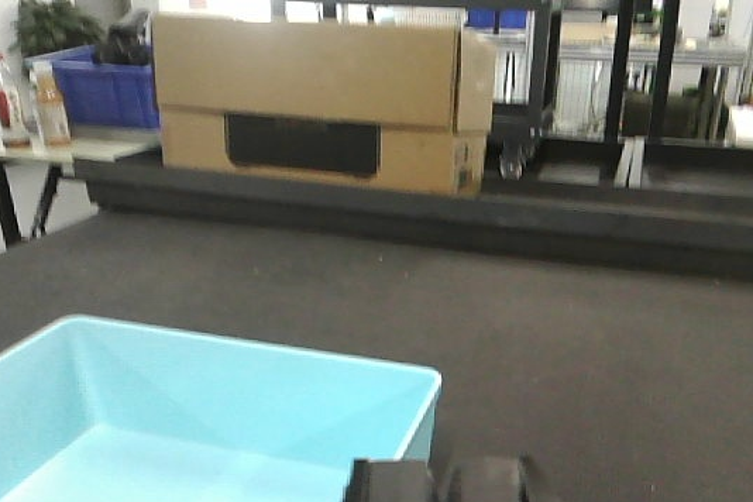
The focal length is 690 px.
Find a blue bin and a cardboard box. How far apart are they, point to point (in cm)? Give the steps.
Blue bin: at (171, 466), depth ≈ 56.4 cm
Cardboard box: at (380, 106), depth ≈ 100.1 cm
Difference across the image ≈ 44.2 cm
Depth difference = 100.1 - 56.4 = 43.7 cm
Total distance = √(difference across the image² + depth difference²) = √(44.2² + 43.7²) = 62.2 cm
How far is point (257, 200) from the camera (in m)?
1.082
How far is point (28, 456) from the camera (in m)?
0.549
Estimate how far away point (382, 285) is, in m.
0.904
